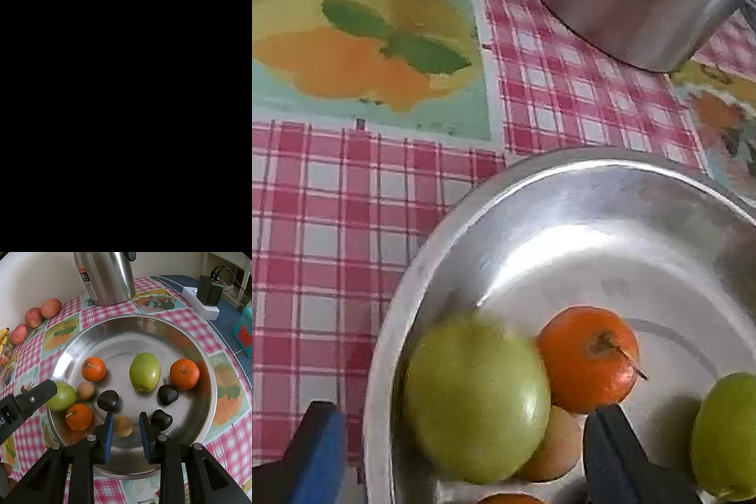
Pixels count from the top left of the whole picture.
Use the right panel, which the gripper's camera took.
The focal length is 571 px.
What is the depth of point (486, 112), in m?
0.240
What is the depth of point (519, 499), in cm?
15.5
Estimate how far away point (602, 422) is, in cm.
10.3
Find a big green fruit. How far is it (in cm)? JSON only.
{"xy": [475, 398], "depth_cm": 14.3}
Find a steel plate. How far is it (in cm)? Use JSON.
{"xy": [598, 180], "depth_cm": 21.2}
